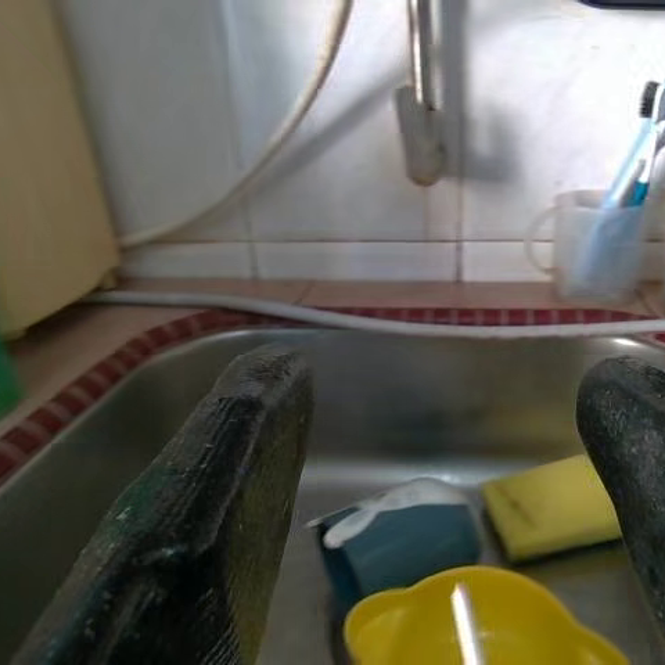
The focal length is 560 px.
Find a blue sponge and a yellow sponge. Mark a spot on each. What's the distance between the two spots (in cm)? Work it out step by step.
Blue sponge: at (398, 532), depth ≈ 34.0 cm
Yellow sponge: at (552, 507), depth ≈ 40.4 cm
Difference across the image ≈ 11.2 cm
Depth difference = 40.4 - 34.0 = 6.4 cm
Distance = √(difference across the image² + depth difference²) = √(11.2² + 6.4²) = 12.9 cm
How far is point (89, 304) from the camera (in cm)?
45.8
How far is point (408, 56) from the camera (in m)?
0.423
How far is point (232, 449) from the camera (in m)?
0.067
